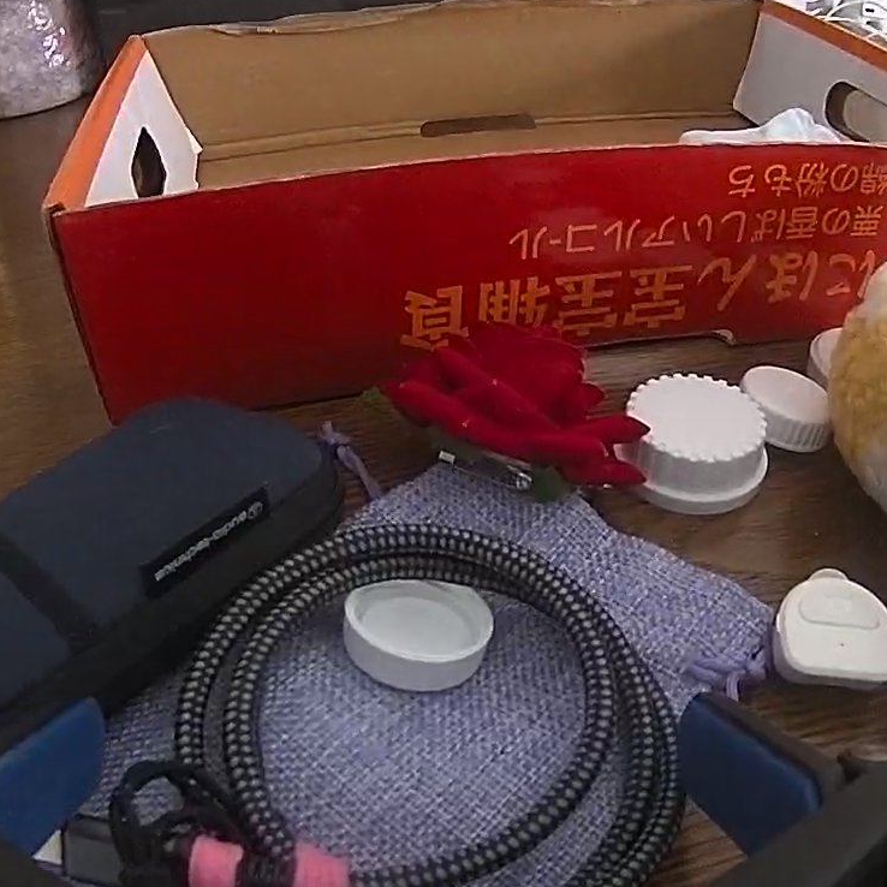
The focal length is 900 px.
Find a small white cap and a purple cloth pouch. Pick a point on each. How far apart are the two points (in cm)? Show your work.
Small white cap: pixel (420, 635), depth ≈ 17.0 cm
Purple cloth pouch: pixel (634, 584), depth ≈ 18.8 cm
Offset in the image plane ≈ 4.7 cm
Depth offset = 18.8 − 17.0 = 1.8 cm
Distance = √(offset in the image plane² + depth offset²) = √(4.7² + 1.8²) = 5.0 cm
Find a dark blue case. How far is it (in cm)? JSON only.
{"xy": [17, 593], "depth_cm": 16.2}
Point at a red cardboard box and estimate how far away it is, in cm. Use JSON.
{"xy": [522, 254], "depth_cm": 23.2}
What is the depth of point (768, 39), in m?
0.40
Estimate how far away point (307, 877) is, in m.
0.13
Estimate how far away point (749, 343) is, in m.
0.27
